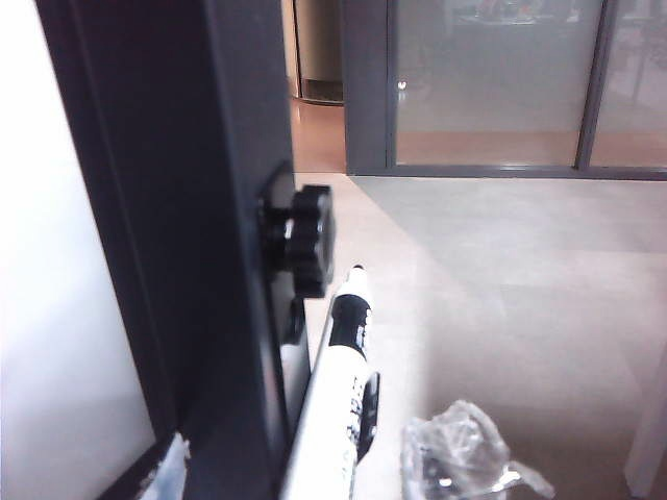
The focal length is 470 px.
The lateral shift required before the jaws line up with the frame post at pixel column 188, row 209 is 16 mm left.
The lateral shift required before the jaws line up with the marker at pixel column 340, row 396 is 9 mm right.
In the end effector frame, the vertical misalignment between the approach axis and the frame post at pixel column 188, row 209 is 47 mm up.
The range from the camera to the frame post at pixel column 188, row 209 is 78 mm.
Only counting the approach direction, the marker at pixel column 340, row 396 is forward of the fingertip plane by 16 mm.
